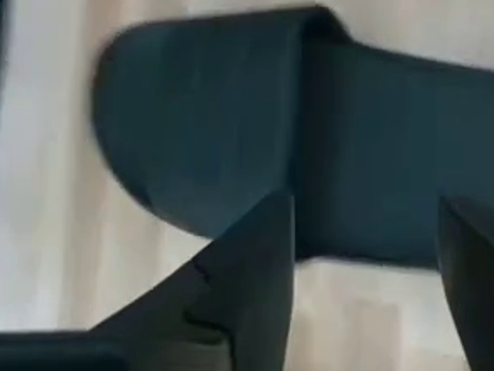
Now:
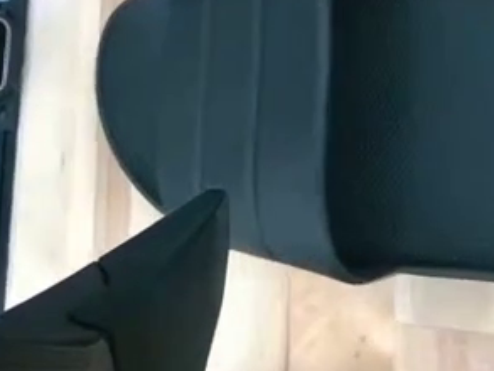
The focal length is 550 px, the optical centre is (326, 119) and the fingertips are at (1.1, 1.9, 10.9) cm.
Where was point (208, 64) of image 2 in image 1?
[199, 106]
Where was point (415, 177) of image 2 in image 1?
[338, 193]
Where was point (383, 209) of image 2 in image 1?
[314, 213]
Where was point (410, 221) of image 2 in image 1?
[330, 221]
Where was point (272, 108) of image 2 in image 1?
[249, 142]
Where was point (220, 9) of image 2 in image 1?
[211, 64]
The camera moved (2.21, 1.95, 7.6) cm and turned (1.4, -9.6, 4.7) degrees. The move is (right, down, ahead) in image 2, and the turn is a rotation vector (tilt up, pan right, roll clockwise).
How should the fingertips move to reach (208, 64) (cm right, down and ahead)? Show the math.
In image 1: (199, 106)
Lens distortion: small
With the camera's turn undone = (199, 106) rotated by (-1.4, 9.6, -4.7) degrees = (293, 126)
Parallax in x = 293 − 208 = 85 px
Pixels from centre = 293 − 326 = -33 px
Depth = (focal length × move right − pixels from centre × move ahead) ÷ parallax = (550 × 2.21 − (-33) × 7.6) ÷ 85 = (1215.5 − (-250.8)) ÷ 85 = 1466.3 ÷ 85 = 17.3 cm
Right of the camera = (x − centre x) × depth ÷ focal length = (208 − 326) × 17.3 ÷ 550 = -3.7 cm
Down from the camera = (y − centre y) × depth ÷ focal length = (64 − 119) × 17.3 ÷ 550 = -1.7 cm
From the fingertips = (right, down, depth) − fingertips = (-3.7, -1.7, 17.3) − (1.1, 1.9, 10.9) = (-4.8, -3.6, 6.4) cm
Is that point where the fingertips would close? no
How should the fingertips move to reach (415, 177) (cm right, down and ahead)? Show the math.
In image 1: (338, 193)
Lens distortion: small
With the camera's turn undone = (338, 193) rotated by (-1.4, 9.6, -4.7) degrees = (438, 203)
Parallax in y = 203 − 177 = 26 px
Pixels from centre = 203 − 119 = 84 px
Depth = (focal length × move down − pixels from centre × move ahead) ÷ parallax = (550 × 1.95 − 84 × 7.6) ÷ 26 = (1072.5 − 638.4) ÷ 26 = 434.1 ÷ 26 = 16.7 cm
Right of the camera = (x − centre x) × depth ÷ focal length = (415 − 326) × 16.7 ÷ 550 = 2.7 cm
Down from the camera = (y − centre y) × depth ÷ focal length = (177 − 119) × 16.7 ÷ 550 = 1.8 cm
From the fingertips = (right, down, depth) − fingertips = (2.7, 1.8, 16.7) − (1.1, 1.9, 10.9) = (1.6, -0.1, 5.8) cm
Is that point where the fingertips would close? no
